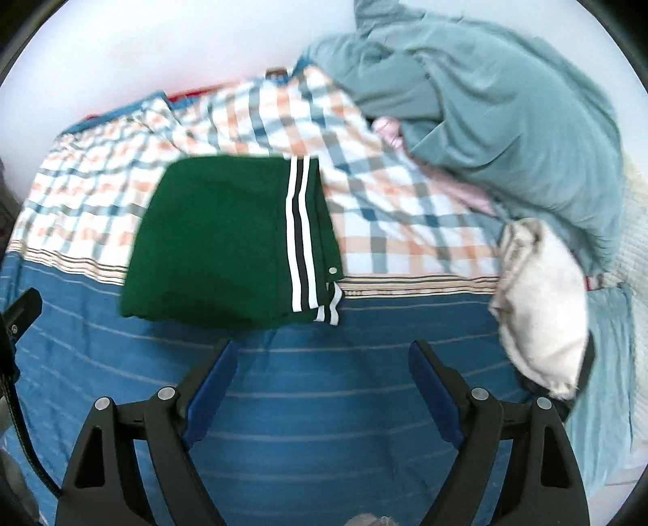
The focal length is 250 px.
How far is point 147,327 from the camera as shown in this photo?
0.309 m

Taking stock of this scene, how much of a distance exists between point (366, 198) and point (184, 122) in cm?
45.2

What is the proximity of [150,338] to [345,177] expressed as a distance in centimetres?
42.5

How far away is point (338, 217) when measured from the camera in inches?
16.36

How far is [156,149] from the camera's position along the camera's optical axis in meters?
0.436

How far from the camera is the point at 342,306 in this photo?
36.9 cm

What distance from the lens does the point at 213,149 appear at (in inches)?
16.35

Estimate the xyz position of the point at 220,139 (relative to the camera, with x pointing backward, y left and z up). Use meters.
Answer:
(-0.415, 0.206, 0.268)

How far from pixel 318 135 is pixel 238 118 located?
176 millimetres

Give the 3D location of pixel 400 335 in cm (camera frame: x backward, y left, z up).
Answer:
(-36.5, -11.7, -9.6)

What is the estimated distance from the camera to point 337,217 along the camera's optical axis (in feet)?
1.363

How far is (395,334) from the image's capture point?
1.197 ft

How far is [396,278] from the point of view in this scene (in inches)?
15.90

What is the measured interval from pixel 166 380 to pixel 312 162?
0.426m
